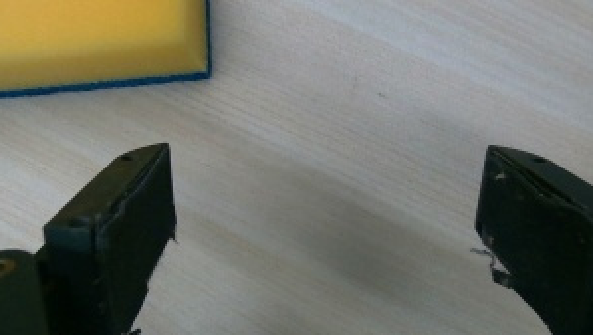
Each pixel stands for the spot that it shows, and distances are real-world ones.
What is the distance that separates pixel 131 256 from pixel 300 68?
0.093 metres

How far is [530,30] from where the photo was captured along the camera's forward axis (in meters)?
0.148

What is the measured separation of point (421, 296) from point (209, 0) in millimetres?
123

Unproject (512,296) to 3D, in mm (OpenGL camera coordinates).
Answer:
(68, -41, -140)

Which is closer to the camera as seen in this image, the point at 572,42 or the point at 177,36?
the point at 177,36

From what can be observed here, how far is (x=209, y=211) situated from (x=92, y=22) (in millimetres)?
68

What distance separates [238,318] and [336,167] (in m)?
0.058

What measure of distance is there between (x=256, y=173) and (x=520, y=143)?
0.290 ft

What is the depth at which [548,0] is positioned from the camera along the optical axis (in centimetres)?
14.9

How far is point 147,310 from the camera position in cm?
14.2

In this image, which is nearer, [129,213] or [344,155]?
[129,213]

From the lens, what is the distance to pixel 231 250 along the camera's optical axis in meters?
0.143

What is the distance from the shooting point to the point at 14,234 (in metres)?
0.145

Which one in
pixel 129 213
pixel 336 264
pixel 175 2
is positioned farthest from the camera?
pixel 336 264

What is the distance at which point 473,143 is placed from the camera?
145mm

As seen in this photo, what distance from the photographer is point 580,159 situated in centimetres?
14.3

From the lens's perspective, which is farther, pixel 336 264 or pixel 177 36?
pixel 336 264

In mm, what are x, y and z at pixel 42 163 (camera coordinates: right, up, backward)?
(-88, 1, -147)

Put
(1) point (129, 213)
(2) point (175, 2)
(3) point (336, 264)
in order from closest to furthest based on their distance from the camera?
(1) point (129, 213), (2) point (175, 2), (3) point (336, 264)

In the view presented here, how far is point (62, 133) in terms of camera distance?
14.8 cm

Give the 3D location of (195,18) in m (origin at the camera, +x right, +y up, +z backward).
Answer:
(-0.030, 0.044, -0.126)

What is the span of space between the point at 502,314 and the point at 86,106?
155mm

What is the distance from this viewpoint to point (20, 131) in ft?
0.487
